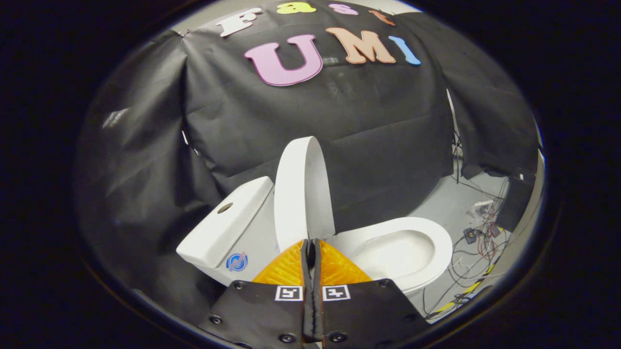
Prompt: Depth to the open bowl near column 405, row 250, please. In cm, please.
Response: 40 cm.

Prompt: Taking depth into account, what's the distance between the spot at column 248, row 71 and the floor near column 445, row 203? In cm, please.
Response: 140 cm.

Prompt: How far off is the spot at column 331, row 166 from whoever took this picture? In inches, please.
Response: 26 in.

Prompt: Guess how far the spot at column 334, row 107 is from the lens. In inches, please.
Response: 24 in.

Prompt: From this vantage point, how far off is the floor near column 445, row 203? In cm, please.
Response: 76 cm.

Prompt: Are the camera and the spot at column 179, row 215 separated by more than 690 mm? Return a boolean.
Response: False

